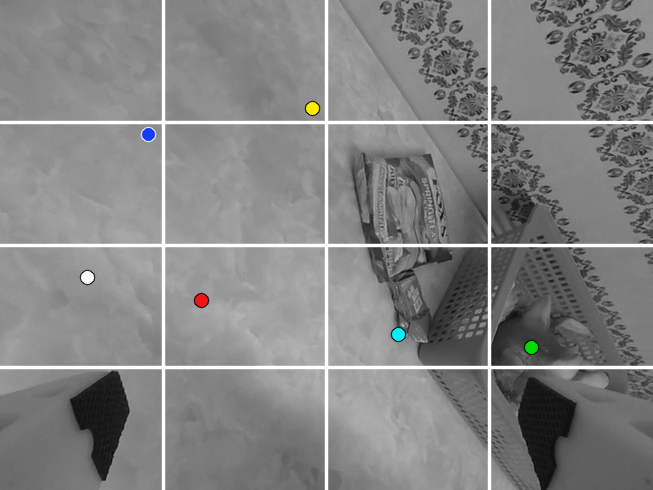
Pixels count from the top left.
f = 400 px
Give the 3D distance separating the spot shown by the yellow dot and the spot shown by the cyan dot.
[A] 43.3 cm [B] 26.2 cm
B
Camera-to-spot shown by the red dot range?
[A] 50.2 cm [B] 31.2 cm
B
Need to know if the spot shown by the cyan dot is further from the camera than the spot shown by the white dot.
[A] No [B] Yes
B
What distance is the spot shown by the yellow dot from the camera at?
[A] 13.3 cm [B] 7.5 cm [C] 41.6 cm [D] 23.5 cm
C
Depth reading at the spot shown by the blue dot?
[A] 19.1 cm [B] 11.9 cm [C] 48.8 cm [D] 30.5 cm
D
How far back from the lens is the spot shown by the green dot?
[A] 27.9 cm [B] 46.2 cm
B
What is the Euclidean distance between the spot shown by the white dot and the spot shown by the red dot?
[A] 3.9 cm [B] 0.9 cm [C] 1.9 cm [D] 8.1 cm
D
